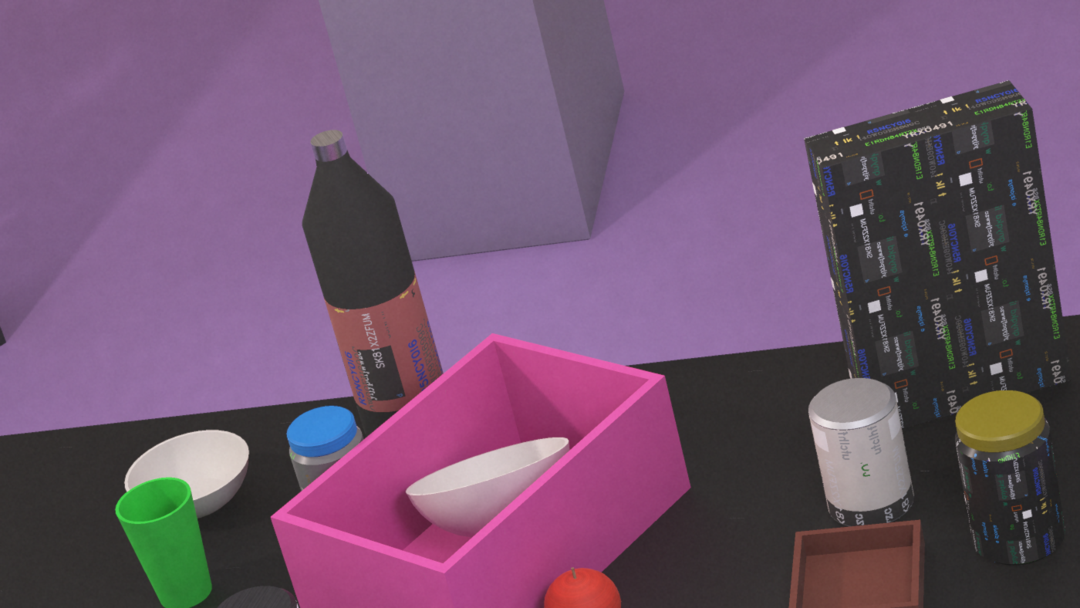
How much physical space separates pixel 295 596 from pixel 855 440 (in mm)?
522

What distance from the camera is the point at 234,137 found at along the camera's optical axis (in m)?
4.714

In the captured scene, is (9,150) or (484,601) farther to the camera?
(9,150)

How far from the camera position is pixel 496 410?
2536 mm

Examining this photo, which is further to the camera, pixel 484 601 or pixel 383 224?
pixel 383 224

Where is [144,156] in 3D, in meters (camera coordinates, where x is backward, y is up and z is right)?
(-4.729, 0.252, -0.674)

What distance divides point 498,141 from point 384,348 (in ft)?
5.011

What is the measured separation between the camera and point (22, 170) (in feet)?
15.703

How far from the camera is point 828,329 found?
3.782 metres

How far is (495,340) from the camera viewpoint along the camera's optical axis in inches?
98.99

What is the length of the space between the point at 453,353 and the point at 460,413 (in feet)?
4.748

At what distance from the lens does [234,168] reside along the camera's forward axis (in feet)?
15.129

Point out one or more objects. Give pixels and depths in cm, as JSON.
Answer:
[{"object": "can", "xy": [861, 452], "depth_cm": 230.6}, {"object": "box", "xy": [942, 251], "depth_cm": 238.5}]

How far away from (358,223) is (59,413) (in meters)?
1.646

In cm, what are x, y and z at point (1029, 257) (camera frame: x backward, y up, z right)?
(-240.4, 4.0, 42.4)

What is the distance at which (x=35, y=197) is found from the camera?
4684mm

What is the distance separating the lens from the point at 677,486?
8.023 feet

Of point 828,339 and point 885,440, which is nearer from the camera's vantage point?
point 885,440
